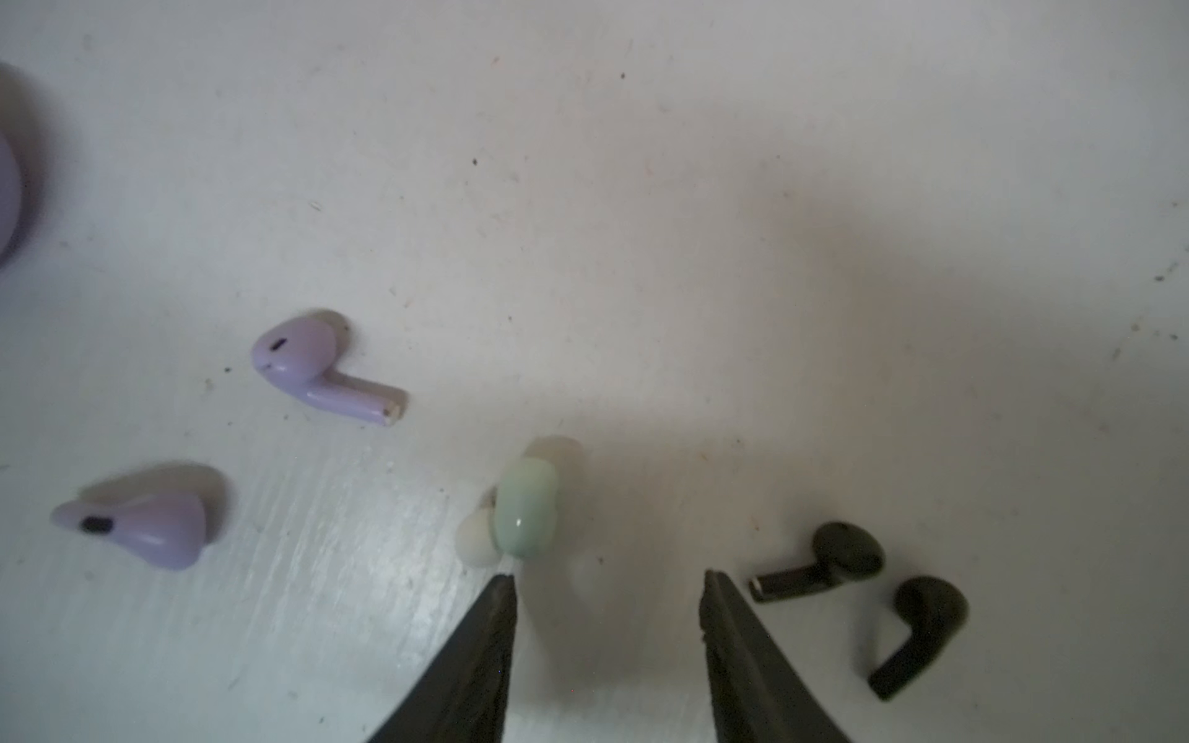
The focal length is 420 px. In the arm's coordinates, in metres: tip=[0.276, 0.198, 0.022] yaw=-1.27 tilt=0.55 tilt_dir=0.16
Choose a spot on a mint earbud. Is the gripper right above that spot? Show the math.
Mint earbud: at (524, 509)
Where the gripper would land: (600, 573)
Gap right in the image ≈ -0.019 m
Gap up in the image ≈ 0.017 m
Image right, in the arm's axes = (cos(yaw), sin(yaw)) = (cos(-1.27), sin(-1.27)) = (0.296, -0.955)
Image up, in the arm's axes = (-sin(yaw), cos(yaw)) = (0.955, 0.296)
Move = gap right × image right + gap up × image up = -0.019 × (0.296, -0.955) + 0.017 × (0.955, 0.296) = (0.011, 0.023) m
Goal = tip + move = (0.276, 0.198) + (0.011, 0.023) = (0.287, 0.221) m
Length of the move = √(0.011² + 0.023²) = 0.025 m
Lined up (within 0.02 m)? 0.025 ≥ 0.02, so no
